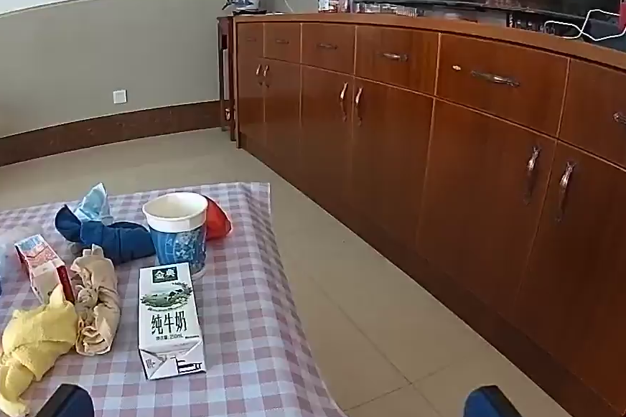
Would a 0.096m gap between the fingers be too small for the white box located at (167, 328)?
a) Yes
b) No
b)
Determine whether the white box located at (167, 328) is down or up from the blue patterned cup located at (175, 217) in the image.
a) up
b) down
b)
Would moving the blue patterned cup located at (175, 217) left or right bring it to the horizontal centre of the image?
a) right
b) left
a)
